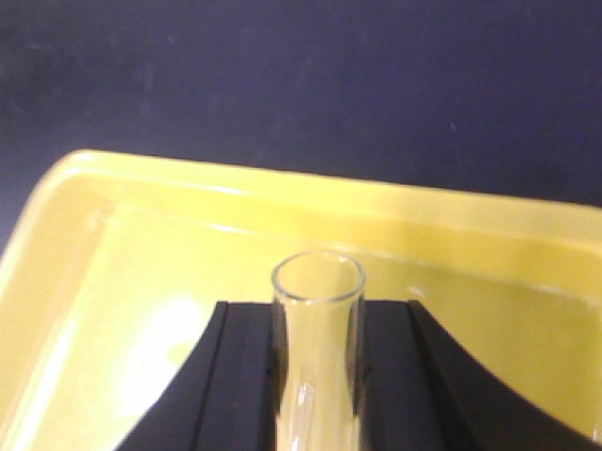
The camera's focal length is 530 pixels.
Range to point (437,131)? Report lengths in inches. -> About 9.2 in from the camera.
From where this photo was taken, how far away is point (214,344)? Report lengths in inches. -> I'd estimate 3.8 in.
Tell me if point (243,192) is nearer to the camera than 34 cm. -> yes
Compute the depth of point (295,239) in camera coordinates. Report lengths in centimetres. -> The camera is 25.1 cm from point (295,239).
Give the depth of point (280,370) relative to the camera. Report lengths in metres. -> 0.100 m from the camera.
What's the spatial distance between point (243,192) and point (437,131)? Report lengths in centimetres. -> Best guess: 9.2 cm.
